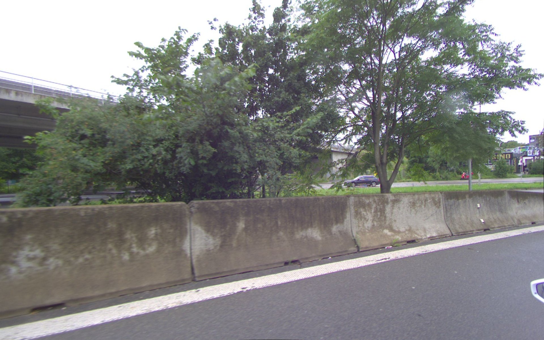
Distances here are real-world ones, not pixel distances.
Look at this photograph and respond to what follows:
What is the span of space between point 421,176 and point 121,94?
13237 millimetres

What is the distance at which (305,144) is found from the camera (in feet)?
31.2

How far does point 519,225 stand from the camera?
774cm

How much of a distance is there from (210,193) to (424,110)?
7.66 metres

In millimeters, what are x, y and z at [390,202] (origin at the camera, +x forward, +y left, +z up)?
(5905, -2453, -620)

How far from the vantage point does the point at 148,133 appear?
597 cm

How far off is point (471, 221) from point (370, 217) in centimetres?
362

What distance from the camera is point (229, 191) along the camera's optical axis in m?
6.45

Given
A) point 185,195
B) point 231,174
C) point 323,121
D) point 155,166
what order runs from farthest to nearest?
point 323,121 → point 185,195 → point 231,174 → point 155,166

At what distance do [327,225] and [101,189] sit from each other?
4.33 meters

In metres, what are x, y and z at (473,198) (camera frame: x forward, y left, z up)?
(7.37, -5.27, -0.67)

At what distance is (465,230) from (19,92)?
25.7 m

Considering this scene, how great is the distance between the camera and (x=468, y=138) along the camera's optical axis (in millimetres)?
8947

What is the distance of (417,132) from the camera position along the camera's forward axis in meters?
11.3

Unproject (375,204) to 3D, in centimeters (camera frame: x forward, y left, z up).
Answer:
(570, -208, -64)

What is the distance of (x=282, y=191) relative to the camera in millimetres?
7439

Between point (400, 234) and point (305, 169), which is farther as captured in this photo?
point (305, 169)

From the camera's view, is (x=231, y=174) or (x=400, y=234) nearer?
(x=400, y=234)

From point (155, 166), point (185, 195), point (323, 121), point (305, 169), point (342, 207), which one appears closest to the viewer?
point (342, 207)

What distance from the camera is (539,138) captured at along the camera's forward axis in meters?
49.7

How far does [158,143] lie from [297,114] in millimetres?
3903

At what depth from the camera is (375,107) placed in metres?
10.5

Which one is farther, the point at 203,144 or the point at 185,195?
the point at 185,195
